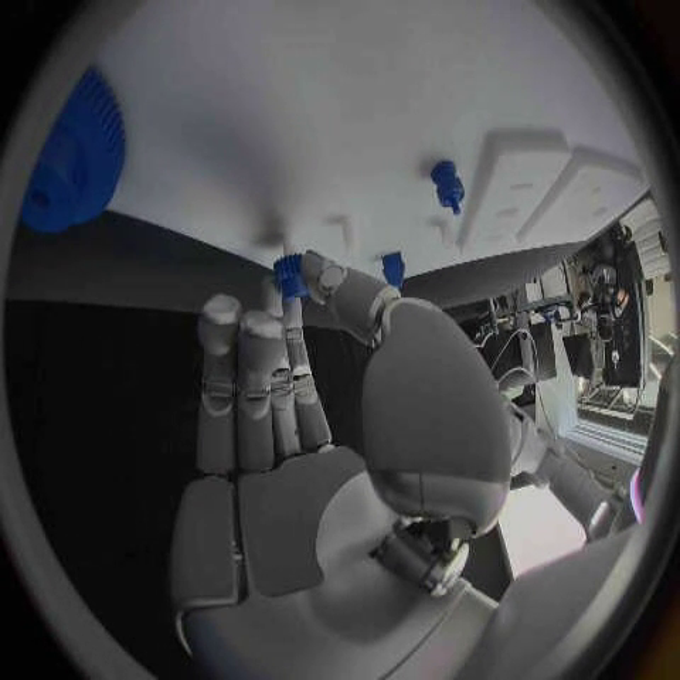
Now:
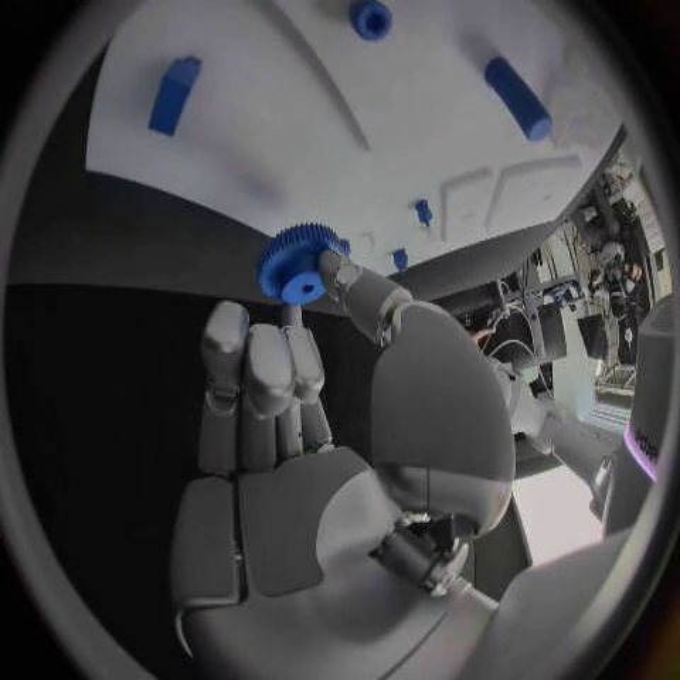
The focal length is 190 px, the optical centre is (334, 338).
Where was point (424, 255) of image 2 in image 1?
[428, 265]
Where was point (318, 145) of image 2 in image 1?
out of view
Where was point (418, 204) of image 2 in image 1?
[439, 170]
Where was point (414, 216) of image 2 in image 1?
[431, 192]
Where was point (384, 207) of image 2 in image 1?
[374, 166]
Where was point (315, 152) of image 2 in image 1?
out of view
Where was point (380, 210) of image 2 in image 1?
[365, 171]
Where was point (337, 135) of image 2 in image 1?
out of view
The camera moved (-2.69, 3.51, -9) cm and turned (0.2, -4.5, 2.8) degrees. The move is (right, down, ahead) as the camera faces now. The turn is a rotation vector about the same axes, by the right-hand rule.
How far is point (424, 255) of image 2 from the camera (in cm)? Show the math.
In image 1: (428, 265)
Lens distortion: too large to triangulate
Depth ~ 28.1 cm
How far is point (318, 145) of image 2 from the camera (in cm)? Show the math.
In image 1: out of view, so can't triangulate
Depth ~ 9.6 cm
